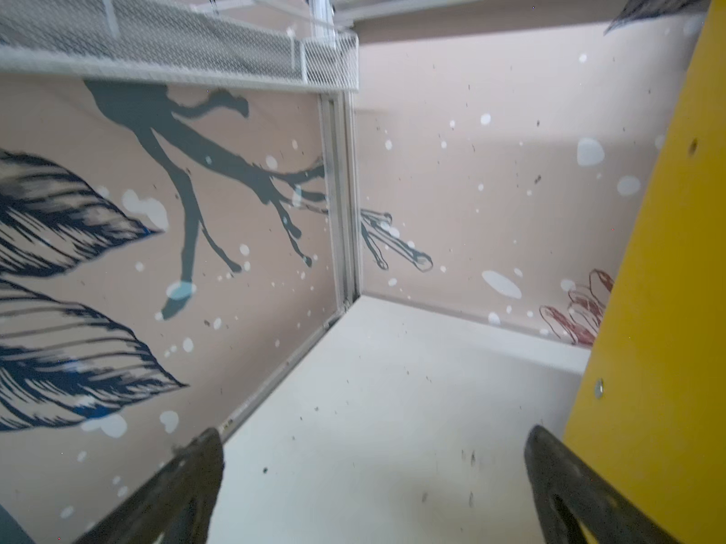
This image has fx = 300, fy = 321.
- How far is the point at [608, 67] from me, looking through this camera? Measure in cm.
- 33.6 cm.
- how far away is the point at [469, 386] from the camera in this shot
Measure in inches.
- 14.7 in.
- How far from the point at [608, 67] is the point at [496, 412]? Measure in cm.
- 38.9 cm.
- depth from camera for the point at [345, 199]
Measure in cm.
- 53.1 cm.
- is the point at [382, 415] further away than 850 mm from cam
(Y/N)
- N.
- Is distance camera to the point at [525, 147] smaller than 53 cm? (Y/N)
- Y.
